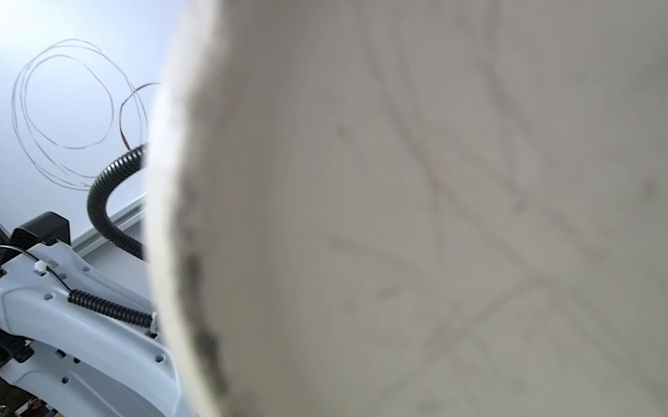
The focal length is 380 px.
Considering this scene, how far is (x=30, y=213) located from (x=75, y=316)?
0.48 metres

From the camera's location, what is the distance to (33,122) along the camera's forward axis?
602mm

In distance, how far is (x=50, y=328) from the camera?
0.931 feet

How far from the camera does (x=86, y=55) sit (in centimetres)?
58.2

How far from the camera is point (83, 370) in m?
0.34

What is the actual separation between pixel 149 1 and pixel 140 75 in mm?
93

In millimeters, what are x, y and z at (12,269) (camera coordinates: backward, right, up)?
(-285, -240, -44)

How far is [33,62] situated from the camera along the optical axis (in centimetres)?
58.2

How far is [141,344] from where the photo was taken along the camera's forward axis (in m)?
0.28

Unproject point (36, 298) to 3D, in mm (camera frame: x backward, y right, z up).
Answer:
(-279, -220, -63)

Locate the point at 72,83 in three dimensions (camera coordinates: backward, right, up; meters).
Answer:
(-0.590, -0.384, 0.170)

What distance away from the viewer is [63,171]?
24.44 inches

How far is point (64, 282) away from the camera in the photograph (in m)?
0.29

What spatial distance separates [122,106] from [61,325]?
40.6 centimetres

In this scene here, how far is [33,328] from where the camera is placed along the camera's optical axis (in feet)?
0.94
